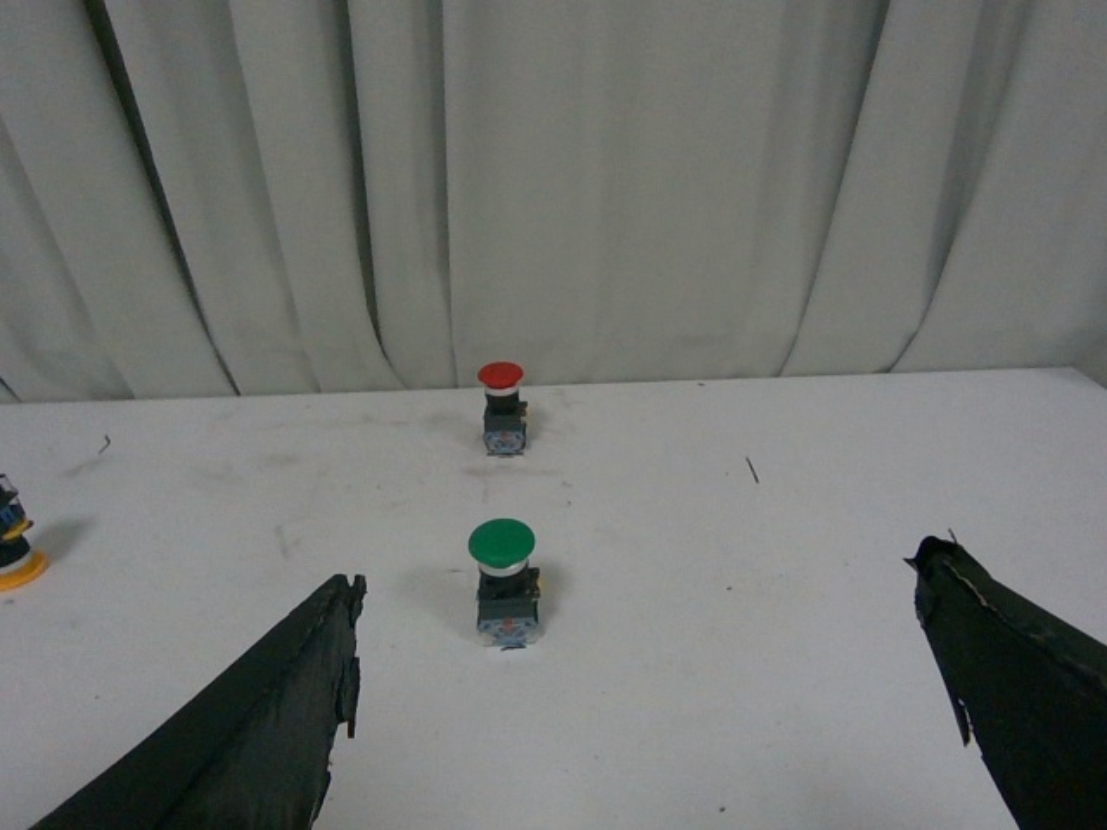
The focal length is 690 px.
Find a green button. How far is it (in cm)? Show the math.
Pixel: (502, 543)
Endpoints: (469, 543), (533, 543)
Size in the image = 533 − 469 = 64 px
Real size ≈ 3.6 cm
Depth = focal length × real size ÷ size in the image = 690 × 3.6 ÷ 64 = 38.8 cm
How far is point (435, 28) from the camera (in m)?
0.516
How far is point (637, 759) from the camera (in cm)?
35.7
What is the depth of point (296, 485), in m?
0.575
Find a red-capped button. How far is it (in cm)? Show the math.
Pixel: (497, 376)
Endpoints: (478, 375), (523, 375)
Size in the image = 523 − 478 = 45 px
Real size ≈ 3.8 cm
Depth = focal length × real size ÷ size in the image = 690 × 3.8 ÷ 45 = 58.3 cm
